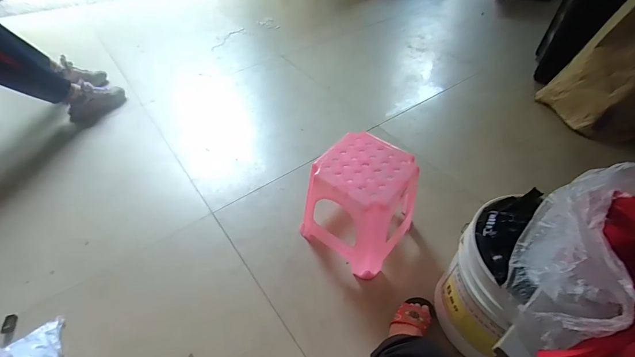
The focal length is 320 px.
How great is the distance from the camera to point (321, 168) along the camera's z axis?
0.87 meters

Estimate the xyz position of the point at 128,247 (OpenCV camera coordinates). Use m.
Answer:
(-0.590, 0.217, 1.006)

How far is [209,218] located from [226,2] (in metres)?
1.91

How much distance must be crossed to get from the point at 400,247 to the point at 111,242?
0.93 metres

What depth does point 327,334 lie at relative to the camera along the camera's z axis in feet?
2.77

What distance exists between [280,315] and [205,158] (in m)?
0.71

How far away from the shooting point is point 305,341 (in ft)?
2.78

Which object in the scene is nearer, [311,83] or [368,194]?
[368,194]

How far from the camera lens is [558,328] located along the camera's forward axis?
1.118 feet

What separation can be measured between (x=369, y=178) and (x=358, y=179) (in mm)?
30

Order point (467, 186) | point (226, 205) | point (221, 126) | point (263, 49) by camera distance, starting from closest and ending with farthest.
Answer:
point (226, 205) → point (467, 186) → point (221, 126) → point (263, 49)

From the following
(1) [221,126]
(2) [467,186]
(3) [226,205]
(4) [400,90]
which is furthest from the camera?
(4) [400,90]

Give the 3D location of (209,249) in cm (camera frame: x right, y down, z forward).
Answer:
(-34.3, 22.4, 102.4)

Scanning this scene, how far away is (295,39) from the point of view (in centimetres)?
201.1

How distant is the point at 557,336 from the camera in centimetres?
34.1

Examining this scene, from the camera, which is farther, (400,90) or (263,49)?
(263,49)

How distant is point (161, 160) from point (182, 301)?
24.68 inches

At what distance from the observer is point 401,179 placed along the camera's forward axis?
2.770 ft

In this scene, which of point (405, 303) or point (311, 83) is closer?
point (405, 303)

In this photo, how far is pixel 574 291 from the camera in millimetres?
354

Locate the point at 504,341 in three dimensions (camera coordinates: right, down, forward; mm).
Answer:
(199, 173, 343)

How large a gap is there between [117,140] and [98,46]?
2.692ft

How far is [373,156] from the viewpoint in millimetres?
899
